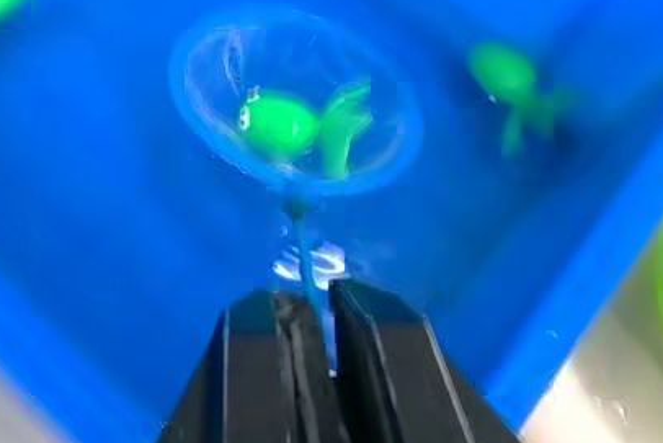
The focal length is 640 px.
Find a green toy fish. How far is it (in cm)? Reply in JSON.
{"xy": [507, 76], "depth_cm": 21.2}
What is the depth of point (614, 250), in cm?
13.6
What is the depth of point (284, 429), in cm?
6.0
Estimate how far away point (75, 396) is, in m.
0.104
